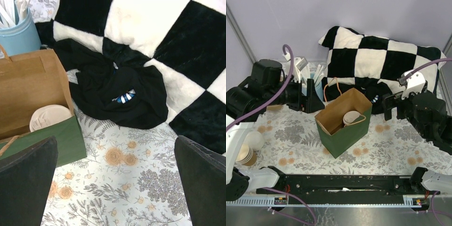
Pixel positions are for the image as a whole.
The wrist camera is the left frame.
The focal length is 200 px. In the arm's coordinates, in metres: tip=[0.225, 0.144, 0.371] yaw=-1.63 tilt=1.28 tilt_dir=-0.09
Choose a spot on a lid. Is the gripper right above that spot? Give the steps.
Lid: at (49, 116)
Going straight down, the gripper lands at: (105, 183)
Offset right in the image: about -0.117 m
Offset up in the image: about 0.115 m
Image right, in the arm's axes = (cos(yaw), sin(yaw)) = (cos(-1.63), sin(-1.63)) = (-0.059, -0.998)
Image up, in the arm's axes = (-sin(yaw), cos(yaw)) = (0.998, -0.059)
Move = offset right * image right + offset up * image up = -0.117 * (-0.059, -0.998) + 0.115 * (0.998, -0.059) = (0.122, 0.110) m
Goal = tip + move = (0.225, 0.144) + (0.122, 0.110) = (0.347, 0.254) m
Length of the move = sqrt(0.122^2 + 0.110^2) = 0.164 m
Lined up (within 0.02 m)? 0.164 >= 0.02, so no
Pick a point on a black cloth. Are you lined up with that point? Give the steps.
Black cloth: at (118, 89)
Going straight down, the gripper lands at: (105, 183)
Offset right in the image: about 0.023 m
Offset up in the image: about 0.200 m
Image right, in the arm's axes = (cos(yaw), sin(yaw)) = (cos(-1.63), sin(-1.63)) = (-0.059, -0.998)
Image up, in the arm's axes = (-sin(yaw), cos(yaw)) = (0.998, -0.059)
Move = offset right * image right + offset up * image up = 0.023 * (-0.059, -0.998) + 0.200 * (0.998, -0.059) = (0.198, -0.035) m
Goal = tip + move = (0.225, 0.144) + (0.198, -0.035) = (0.423, 0.109) m
Length of the move = sqrt(0.198^2 + (-0.035)^2) = 0.201 m
Lined up (within 0.02 m)? 0.201 >= 0.02, so no
